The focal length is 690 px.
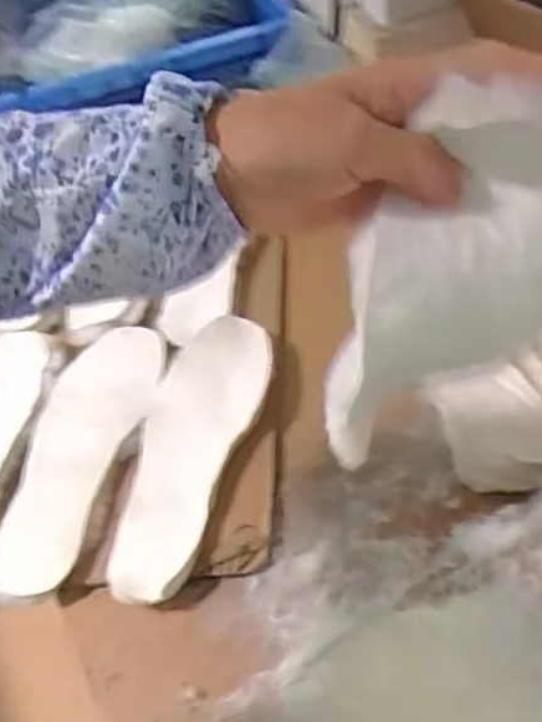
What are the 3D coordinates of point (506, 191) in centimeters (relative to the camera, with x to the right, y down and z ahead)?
(10.3, -6.9, 30.8)

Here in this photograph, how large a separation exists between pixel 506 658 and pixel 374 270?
284 millimetres

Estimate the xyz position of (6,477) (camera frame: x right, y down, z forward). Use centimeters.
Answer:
(-21.6, 10.6, 62.6)

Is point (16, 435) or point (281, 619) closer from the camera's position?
point (281, 619)

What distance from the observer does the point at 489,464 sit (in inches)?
20.75

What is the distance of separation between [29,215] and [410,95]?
16.7cm

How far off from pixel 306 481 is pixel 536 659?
24.9 cm

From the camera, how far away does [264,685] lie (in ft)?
1.448

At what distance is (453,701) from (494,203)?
0.302 metres

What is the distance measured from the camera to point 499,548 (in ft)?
1.499

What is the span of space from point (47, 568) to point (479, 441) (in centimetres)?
35.0

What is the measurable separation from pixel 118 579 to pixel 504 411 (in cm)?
33.1

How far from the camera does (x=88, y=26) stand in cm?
109.7

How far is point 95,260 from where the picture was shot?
1.077 feet

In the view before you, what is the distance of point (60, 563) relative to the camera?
0.549 meters

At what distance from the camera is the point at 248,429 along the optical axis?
61.6 centimetres

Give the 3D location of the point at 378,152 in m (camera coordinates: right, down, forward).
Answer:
(0.044, -0.076, 0.289)

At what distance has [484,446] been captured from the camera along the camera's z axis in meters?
0.533

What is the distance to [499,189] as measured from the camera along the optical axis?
0.308m
